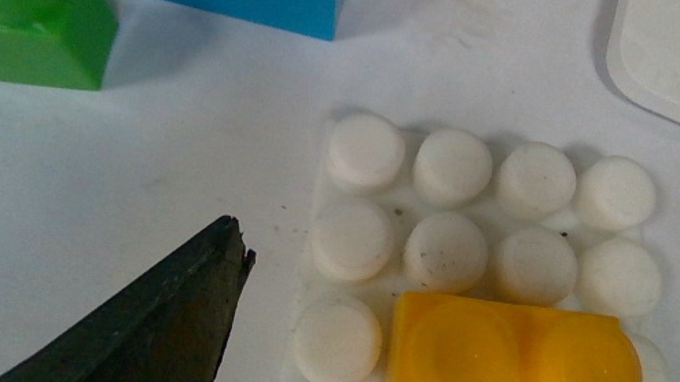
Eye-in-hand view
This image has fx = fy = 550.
Q: In the tool frame, what is the left/right and up/down move toward the yellow block seen at column 470, row 359 (inches)?
A: 0.2 inches to the right and 1.9 inches down, roughly.
Q: Give me the depth of the yellow block seen at column 470, row 359. In inches, please.
A: Maybe 5.4 inches.
